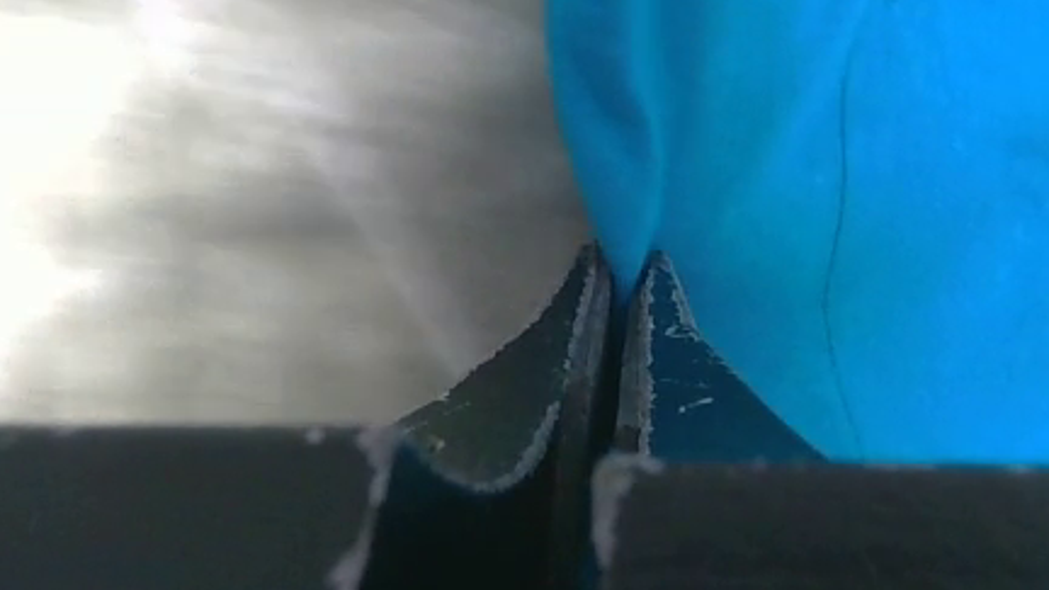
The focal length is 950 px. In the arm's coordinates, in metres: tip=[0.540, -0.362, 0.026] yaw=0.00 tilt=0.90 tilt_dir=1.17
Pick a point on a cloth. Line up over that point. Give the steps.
Cloth: at (1001, 115)
Going straight down, the gripper lands at: (624, 269)
Error right in the image ≈ 0.075 m
Error up in the image ≈ 0.025 m
Image right, in the arm's axes = (cos(yaw), sin(yaw)) = (cos(0.00), sin(0.00)) = (1.000, 0.000)
Image up, in the arm's axes = (-sin(yaw), cos(yaw)) = (0.000, 1.000)
Move = error right × image right + error up × image up = 0.075 × (1.000, 0.000) + 0.025 × (0.000, 1.000) = (0.075, 0.025) m
Target = tip + move = (0.540, -0.362) + (0.075, 0.025) = (0.615, -0.337) m
Distance to move = √(0.075² + 0.025²) = 0.079 m
Lined up before the move (within 0.02 m)? 0.079 ≥ 0.02, so no
